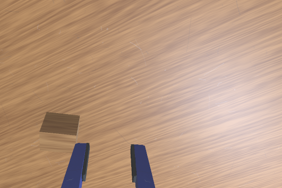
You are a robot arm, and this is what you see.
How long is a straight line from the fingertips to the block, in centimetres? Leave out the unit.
9.7
